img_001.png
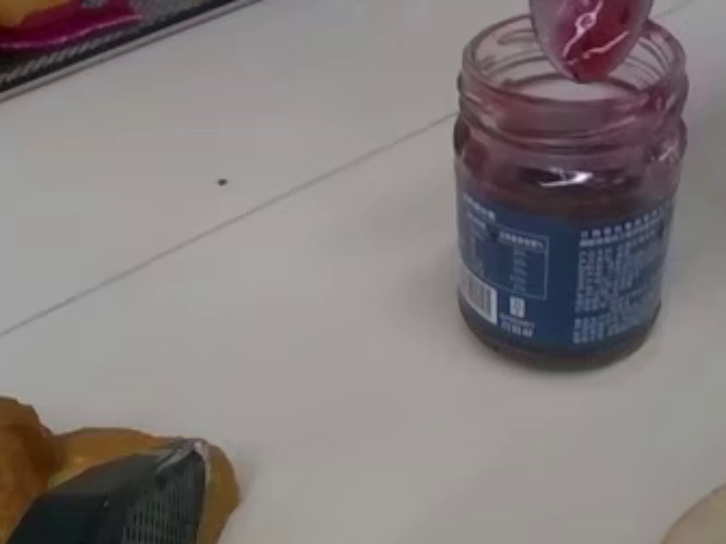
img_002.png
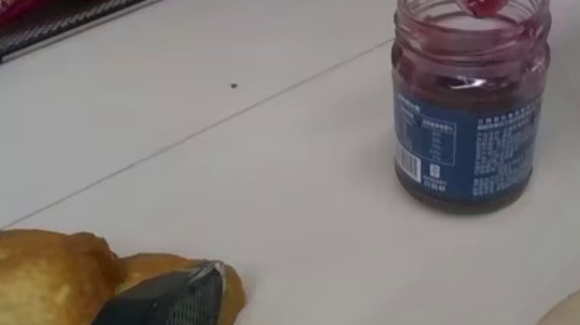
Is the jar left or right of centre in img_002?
Right
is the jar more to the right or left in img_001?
Right
